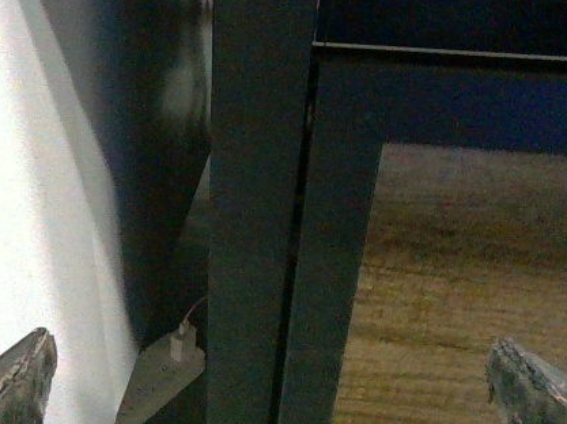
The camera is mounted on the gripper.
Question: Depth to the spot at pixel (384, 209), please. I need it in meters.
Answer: 0.220

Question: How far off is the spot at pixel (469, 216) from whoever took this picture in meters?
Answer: 0.220

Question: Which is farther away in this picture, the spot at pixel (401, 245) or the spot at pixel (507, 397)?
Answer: spot at pixel (401, 245)

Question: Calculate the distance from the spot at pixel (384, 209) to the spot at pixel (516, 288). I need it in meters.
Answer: 0.070

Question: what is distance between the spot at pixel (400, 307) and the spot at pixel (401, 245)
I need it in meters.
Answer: 0.035

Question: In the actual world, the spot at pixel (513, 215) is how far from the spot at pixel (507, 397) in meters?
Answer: 0.135

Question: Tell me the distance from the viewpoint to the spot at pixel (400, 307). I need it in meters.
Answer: 0.246

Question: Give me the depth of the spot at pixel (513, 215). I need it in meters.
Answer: 0.220

